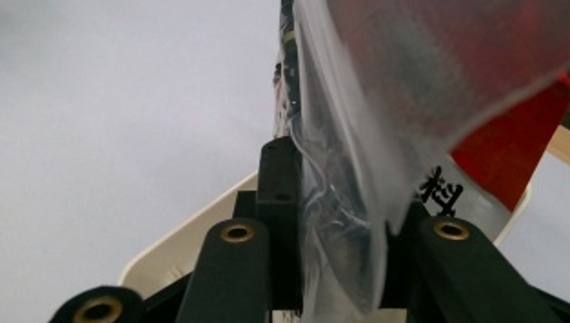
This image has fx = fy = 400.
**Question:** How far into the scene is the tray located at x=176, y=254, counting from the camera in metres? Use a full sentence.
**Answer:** The tray located at x=176, y=254 appears at a camera distance of 0.260 m.

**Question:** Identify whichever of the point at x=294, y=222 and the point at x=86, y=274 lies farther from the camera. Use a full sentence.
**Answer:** Comparing how far the point at x=294, y=222 and the point at x=86, y=274 are from the camera, the farther is the point at x=86, y=274.

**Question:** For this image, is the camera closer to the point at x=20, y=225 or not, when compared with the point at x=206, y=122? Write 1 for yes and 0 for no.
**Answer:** 1

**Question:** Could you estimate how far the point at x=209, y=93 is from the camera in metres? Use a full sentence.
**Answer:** From the viewpoint of this photo, the point at x=209, y=93 is 0.392 m away.

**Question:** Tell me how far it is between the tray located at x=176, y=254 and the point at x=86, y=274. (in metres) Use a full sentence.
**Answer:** The direct distance between the tray located at x=176, y=254 and the point at x=86, y=274 works out to 0.074 m.

